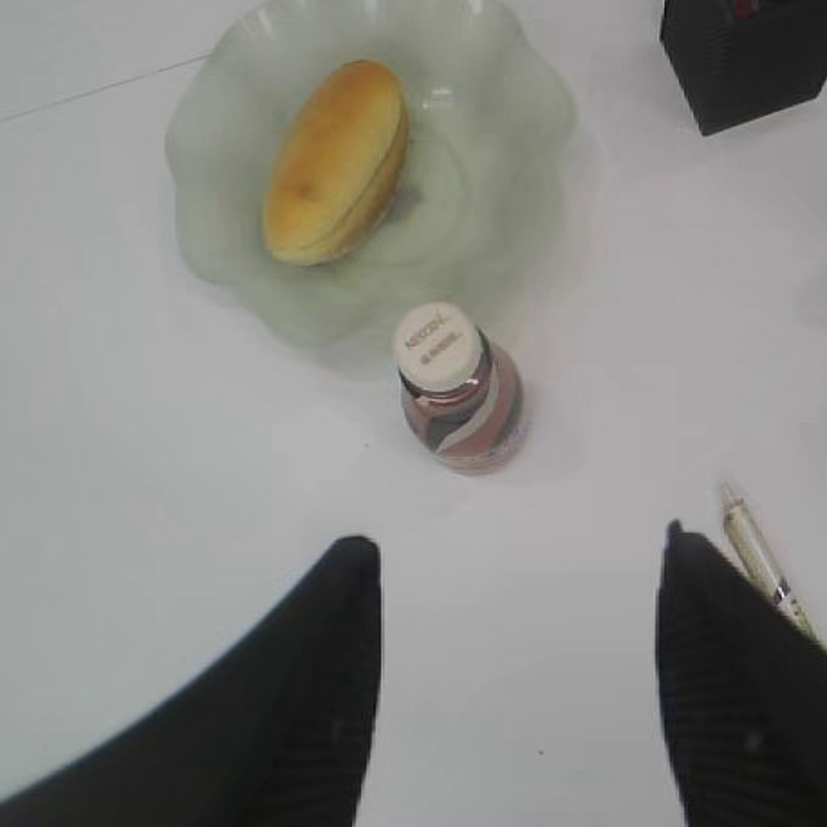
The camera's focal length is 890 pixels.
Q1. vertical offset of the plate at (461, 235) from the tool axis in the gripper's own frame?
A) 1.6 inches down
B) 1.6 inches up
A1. A

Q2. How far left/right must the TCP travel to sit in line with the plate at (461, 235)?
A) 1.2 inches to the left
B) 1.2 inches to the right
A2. A

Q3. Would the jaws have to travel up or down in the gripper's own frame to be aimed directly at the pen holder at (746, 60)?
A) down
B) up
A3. B

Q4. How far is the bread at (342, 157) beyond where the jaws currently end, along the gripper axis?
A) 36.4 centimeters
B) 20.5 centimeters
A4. A

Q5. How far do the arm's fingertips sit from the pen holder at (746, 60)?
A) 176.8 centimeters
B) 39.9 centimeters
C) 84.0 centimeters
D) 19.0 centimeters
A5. B

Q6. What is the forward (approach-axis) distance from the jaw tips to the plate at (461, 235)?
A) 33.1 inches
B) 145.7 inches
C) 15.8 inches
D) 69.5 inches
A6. C

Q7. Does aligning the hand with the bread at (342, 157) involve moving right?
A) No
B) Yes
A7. A

